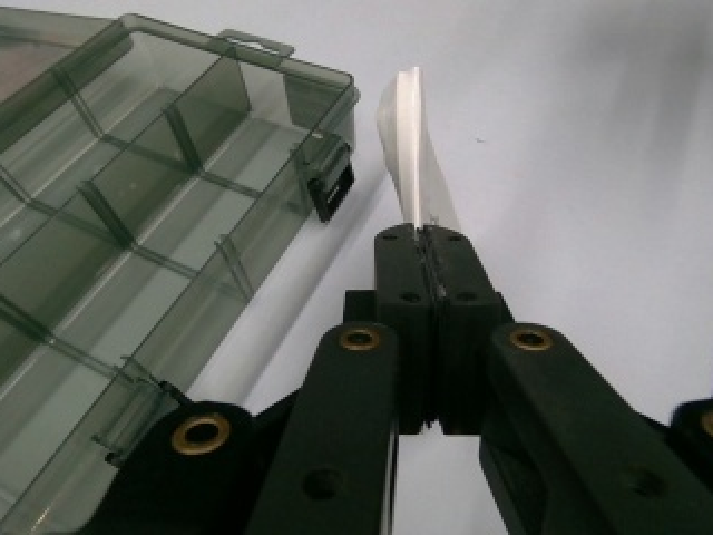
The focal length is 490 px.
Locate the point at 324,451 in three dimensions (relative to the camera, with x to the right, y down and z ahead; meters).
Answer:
(-0.003, 0.020, 0.053)

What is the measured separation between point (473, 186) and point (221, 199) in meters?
0.12

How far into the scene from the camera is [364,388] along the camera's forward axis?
6.4 centimetres

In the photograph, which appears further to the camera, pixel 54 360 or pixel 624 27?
pixel 624 27

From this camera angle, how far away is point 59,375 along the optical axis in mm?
187

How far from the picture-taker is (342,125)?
0.21 meters

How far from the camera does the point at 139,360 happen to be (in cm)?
14.8

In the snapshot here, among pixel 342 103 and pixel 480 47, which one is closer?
pixel 342 103

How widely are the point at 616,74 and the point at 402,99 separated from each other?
0.22m

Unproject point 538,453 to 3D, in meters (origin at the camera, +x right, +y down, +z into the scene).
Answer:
(0.022, 0.023, 0.057)

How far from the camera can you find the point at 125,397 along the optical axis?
0.14 metres

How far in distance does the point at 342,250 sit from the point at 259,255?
38 millimetres

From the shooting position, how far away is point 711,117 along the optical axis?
0.25 m

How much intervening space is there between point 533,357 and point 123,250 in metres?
0.19

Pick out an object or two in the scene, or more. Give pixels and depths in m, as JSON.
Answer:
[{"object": "packet", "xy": [417, 157], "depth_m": 0.117}]

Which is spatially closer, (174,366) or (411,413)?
(411,413)

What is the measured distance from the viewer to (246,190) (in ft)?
0.76

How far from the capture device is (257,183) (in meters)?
0.23
